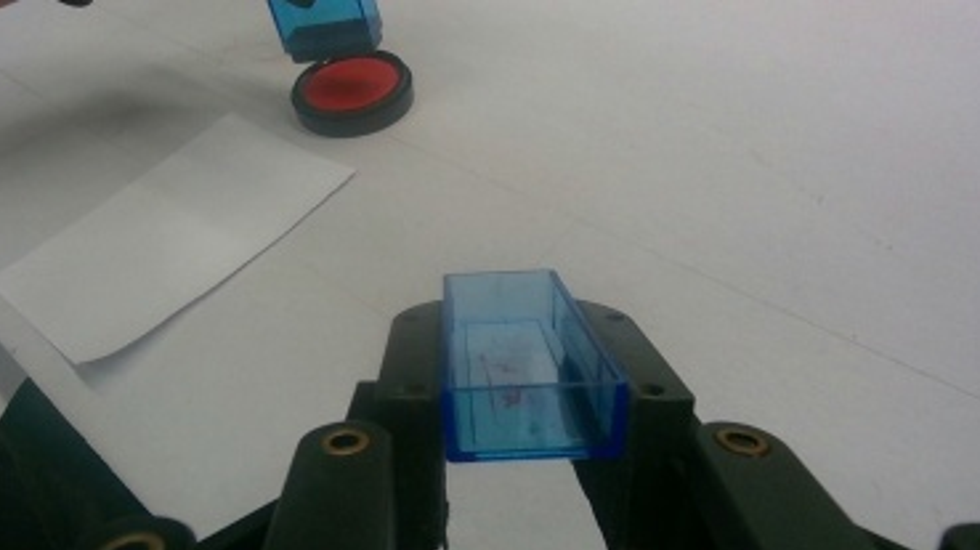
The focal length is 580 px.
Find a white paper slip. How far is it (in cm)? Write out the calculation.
Location: (165, 240)
Opposite edges: (38, 327), (296, 149)
Size in pixels = √((296 - 38)² + (327 - 149)²) = 313 px
True size ≈ 14.7 cm
Distance = focal length · true size / size in pixels = 580 · 14.7 / 313 = 27.2 cm
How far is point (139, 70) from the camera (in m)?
0.380
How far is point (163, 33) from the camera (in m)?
0.410
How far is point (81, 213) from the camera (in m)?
0.294
